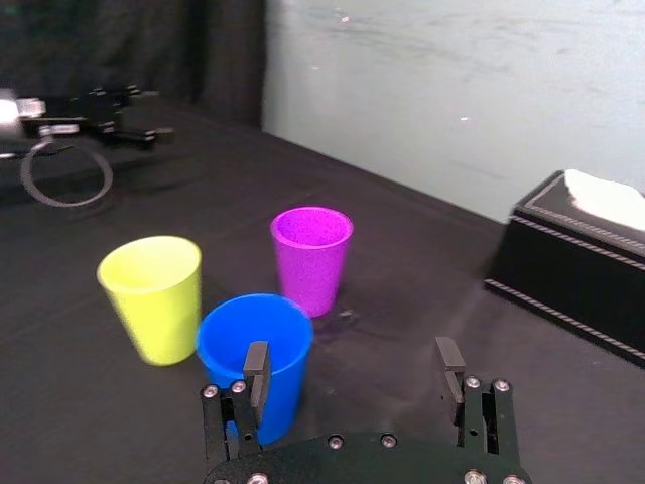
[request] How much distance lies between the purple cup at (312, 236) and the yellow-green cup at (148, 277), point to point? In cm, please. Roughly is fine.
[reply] ~14 cm.
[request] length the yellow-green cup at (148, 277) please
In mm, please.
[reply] ~94 mm.
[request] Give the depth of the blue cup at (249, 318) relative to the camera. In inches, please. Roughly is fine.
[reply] ~10 in.
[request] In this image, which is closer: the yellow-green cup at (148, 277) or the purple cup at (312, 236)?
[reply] The yellow-green cup.
